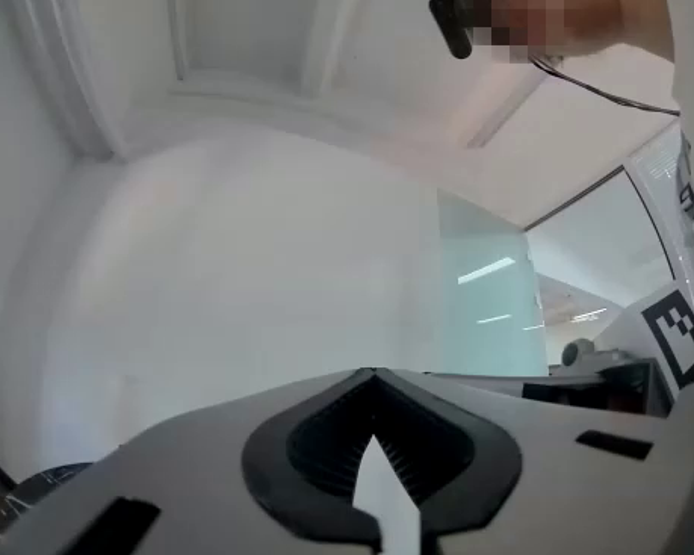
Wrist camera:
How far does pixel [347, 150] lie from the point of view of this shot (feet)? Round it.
About 4ft

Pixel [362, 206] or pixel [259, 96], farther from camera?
Pixel [259, 96]

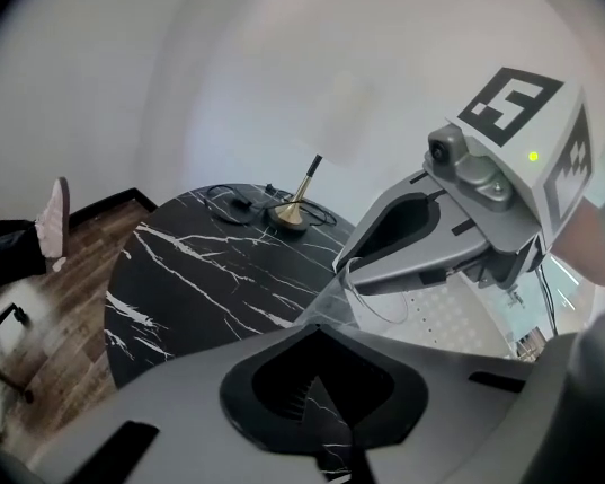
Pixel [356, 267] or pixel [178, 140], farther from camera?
Pixel [178, 140]

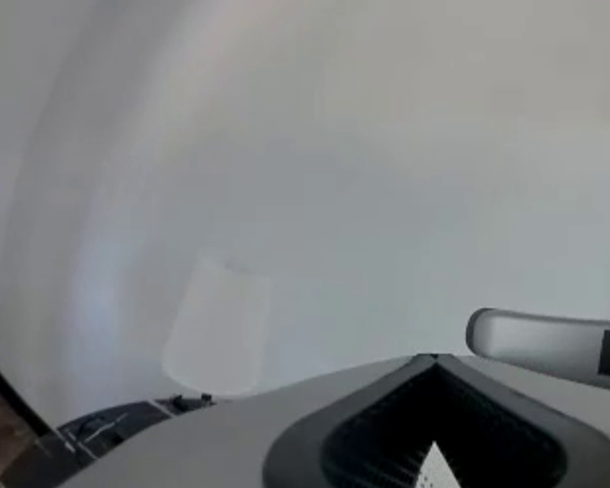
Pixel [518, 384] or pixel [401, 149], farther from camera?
Pixel [401, 149]

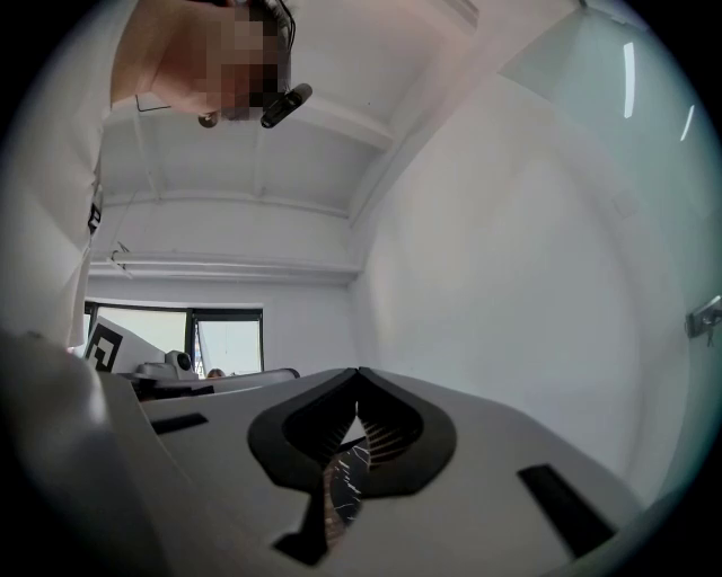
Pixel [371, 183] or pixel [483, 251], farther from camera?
Pixel [371, 183]

